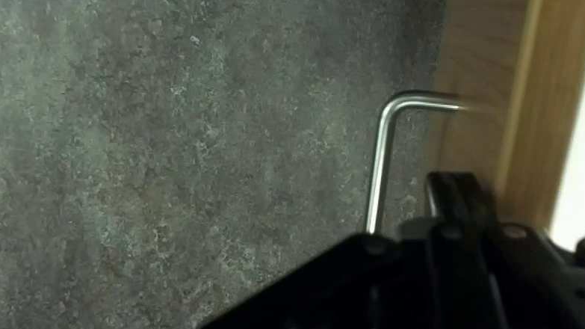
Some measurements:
- Depth reading at pixel 26,173? (Unit: centimetres)
- 114.2 centimetres.
- Checking: how far is pixel 196,284 from pixel 45,308? (Unit: centimetres)
- 33.4 centimetres.
- distance from camera to pixel 196,284? (Unit: centimetres)
- 117.4 centimetres.
- depth from camera for pixel 109,176
(Unit: centimetres)
- 112.2 centimetres.
- Is pixel 373,318 less than 7 centimetres away from where the picture was taken? (yes/no)
- No.
- So how far away from us is pixel 207,164 in this picture? (Unit: centimetres)
- 108.9 centimetres.
- closer one? pixel 45,308 / pixel 314,150
- Pixel 314,150.
